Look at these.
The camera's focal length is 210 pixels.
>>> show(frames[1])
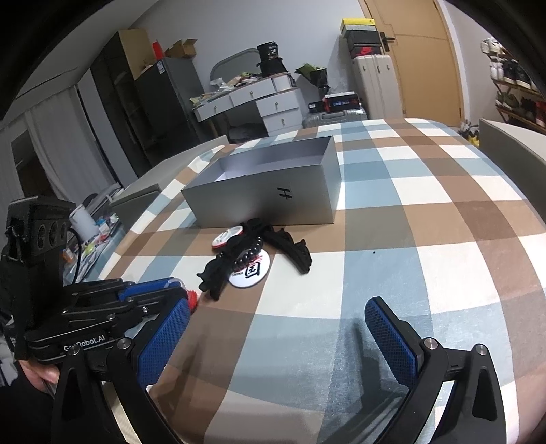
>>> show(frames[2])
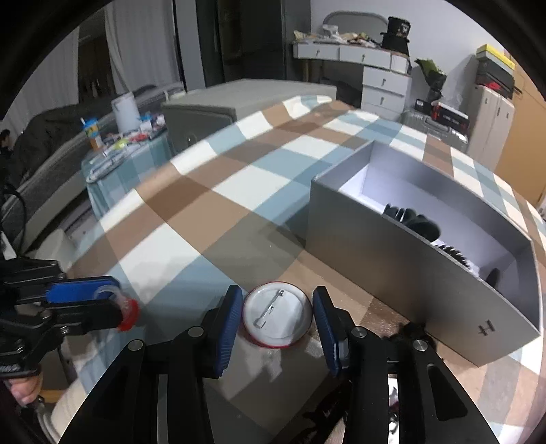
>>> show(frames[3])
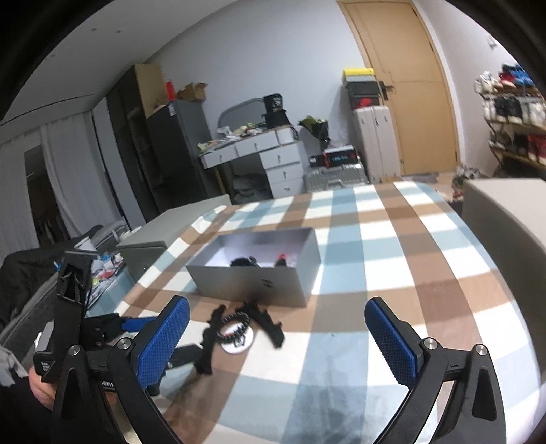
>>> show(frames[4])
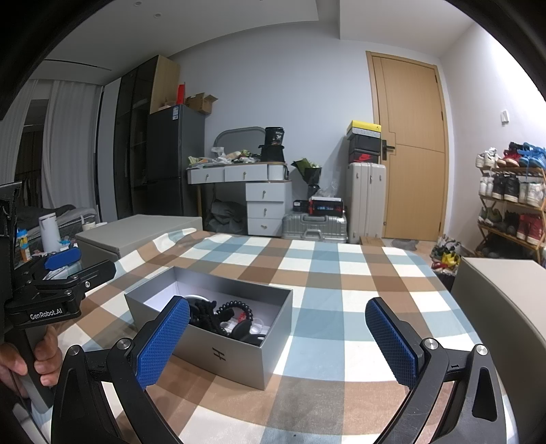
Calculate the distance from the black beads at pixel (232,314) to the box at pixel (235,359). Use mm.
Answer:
91 mm
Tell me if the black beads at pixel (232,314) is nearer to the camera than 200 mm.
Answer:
No
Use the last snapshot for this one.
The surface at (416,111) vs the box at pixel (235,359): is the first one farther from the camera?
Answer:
Yes
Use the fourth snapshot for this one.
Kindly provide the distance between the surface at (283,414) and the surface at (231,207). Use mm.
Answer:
2061 mm
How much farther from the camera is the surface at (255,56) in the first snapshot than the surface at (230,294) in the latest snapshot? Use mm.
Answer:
1214 mm
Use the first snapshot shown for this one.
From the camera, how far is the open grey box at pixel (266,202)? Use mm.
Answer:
213 mm
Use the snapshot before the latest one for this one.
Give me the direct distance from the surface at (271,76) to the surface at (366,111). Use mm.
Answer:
1115 mm
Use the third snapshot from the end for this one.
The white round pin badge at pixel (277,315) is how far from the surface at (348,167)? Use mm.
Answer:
112 mm
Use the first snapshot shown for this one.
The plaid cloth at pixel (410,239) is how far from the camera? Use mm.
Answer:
157 mm
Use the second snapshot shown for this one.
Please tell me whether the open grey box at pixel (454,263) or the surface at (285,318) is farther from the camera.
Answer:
The surface at (285,318)
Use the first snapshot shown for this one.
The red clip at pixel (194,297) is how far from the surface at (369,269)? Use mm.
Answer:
152 mm
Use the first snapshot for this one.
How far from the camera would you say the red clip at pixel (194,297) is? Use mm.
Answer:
176 mm
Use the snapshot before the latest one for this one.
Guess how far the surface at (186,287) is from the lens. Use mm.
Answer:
366 mm
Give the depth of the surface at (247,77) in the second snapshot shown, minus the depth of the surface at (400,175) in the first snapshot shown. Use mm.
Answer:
1430 mm
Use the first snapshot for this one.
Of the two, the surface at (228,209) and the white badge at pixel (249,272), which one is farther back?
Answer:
The surface at (228,209)
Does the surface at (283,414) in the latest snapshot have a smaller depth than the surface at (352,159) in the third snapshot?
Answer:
Yes
